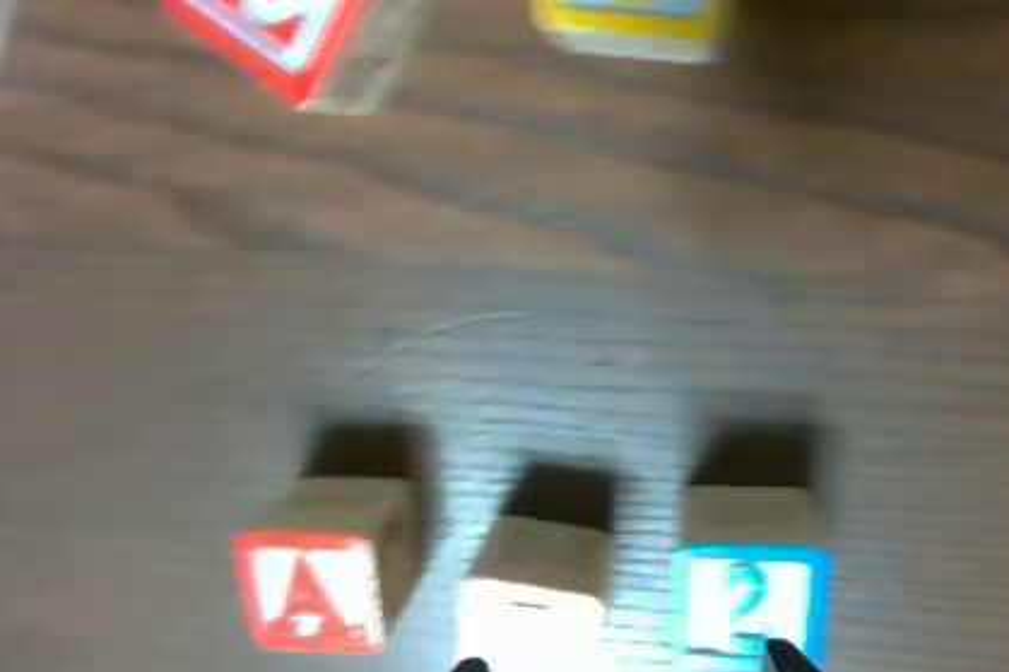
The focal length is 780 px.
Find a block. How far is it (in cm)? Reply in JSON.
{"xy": [328, 545], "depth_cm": 16.4}
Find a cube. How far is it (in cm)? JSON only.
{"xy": [750, 557], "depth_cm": 15.6}
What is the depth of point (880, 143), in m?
0.156
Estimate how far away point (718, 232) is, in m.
0.165
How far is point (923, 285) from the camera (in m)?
0.164
